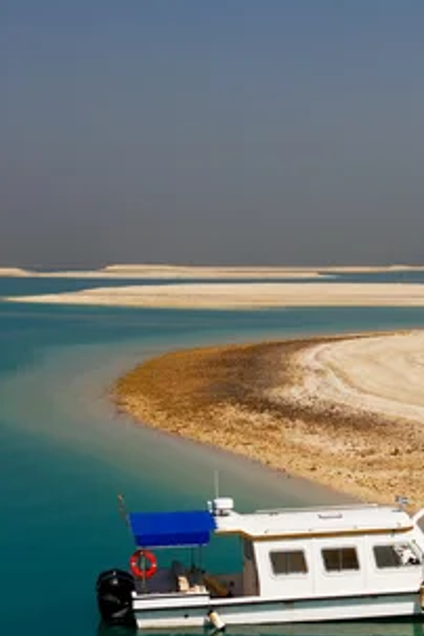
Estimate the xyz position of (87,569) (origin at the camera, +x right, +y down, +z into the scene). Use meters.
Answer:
(-3.12, 6.32, 28.12)

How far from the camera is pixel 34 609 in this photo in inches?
993

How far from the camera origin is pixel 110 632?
2411 centimetres

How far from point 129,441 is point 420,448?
1155 cm

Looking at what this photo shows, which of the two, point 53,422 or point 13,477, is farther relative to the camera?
point 53,422

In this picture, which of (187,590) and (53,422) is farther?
(53,422)

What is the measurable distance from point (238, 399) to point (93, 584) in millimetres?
26359

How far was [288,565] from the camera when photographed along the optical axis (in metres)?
24.1

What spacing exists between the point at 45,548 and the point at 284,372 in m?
33.5

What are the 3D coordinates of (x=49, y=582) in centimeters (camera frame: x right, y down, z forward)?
(-392, 640, 2719)

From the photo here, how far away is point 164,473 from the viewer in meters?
37.8

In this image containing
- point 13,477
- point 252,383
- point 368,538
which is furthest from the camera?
point 252,383

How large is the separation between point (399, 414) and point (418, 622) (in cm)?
2254

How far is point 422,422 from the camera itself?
4405cm

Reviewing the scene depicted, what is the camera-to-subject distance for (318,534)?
23926mm

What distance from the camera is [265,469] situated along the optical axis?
3805 centimetres

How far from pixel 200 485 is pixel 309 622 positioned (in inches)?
466

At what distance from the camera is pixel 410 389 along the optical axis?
52.8 metres

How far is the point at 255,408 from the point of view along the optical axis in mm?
50202

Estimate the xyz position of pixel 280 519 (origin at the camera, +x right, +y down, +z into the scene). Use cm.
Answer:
(149, 443, 2439)

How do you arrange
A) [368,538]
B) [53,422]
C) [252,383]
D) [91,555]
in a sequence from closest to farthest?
[368,538]
[91,555]
[53,422]
[252,383]

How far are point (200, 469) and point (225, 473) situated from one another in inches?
47.3
